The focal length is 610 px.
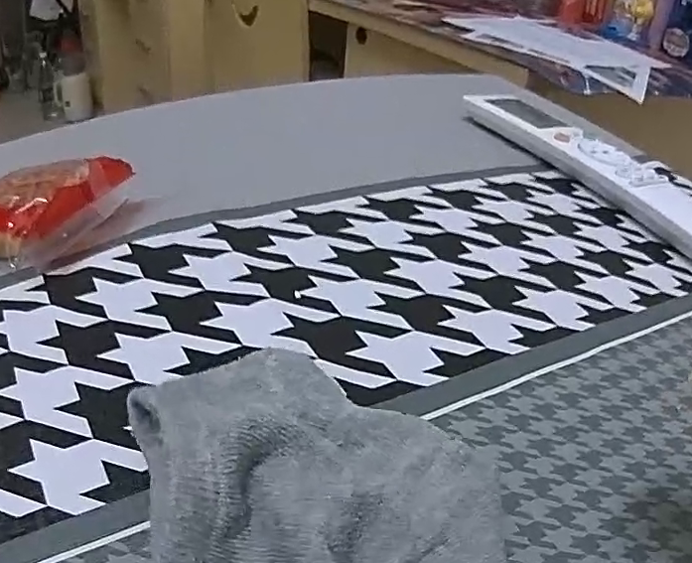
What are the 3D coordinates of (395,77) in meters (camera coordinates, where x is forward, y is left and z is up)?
(0.457, -0.038, 0.160)

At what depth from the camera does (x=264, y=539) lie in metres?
0.124

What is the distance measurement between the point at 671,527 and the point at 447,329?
0.322 feet

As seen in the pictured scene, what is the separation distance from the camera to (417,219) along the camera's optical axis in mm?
269

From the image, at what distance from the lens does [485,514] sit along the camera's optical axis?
0.135 meters

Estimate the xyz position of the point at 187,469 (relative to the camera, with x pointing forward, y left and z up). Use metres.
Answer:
(0.129, 0.036, -0.041)

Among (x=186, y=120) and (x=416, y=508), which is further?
(x=186, y=120)

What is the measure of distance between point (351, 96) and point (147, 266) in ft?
0.756

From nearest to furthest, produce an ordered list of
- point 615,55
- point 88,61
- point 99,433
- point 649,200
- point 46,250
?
point 99,433 → point 46,250 → point 649,200 → point 615,55 → point 88,61

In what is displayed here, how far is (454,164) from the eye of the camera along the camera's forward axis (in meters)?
0.328

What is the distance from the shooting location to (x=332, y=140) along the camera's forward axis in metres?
0.338

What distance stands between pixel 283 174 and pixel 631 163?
19.2cm

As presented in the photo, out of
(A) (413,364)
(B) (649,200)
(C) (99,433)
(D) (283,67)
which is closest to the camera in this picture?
(C) (99,433)

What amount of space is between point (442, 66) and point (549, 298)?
0.537 meters

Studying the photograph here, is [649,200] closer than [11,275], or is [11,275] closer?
[11,275]

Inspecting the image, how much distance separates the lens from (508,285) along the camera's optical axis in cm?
23.4

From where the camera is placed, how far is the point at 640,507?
0.151 metres

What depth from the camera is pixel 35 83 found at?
2.669m

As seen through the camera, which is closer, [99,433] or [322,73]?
[99,433]

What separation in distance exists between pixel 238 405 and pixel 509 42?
0.641 meters

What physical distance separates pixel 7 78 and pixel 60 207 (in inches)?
130.69

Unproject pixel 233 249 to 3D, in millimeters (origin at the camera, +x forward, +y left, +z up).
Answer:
(237, 43, 13)

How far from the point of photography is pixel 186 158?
0.308 m
